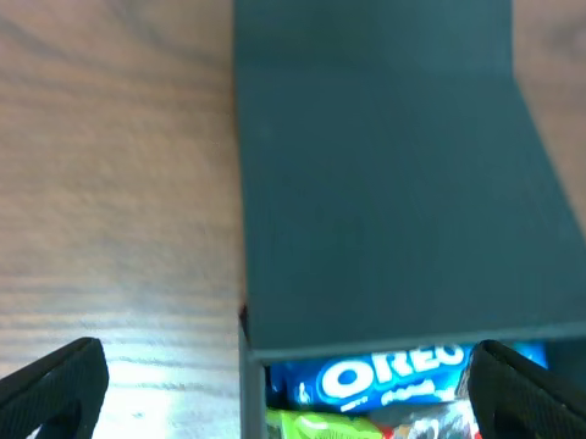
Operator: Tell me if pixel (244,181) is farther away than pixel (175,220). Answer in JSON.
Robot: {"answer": false}
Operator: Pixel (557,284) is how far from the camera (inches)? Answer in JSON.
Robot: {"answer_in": 8.4}
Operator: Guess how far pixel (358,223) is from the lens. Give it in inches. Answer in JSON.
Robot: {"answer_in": 8.3}
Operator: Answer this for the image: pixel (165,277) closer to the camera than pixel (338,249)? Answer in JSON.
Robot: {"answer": false}
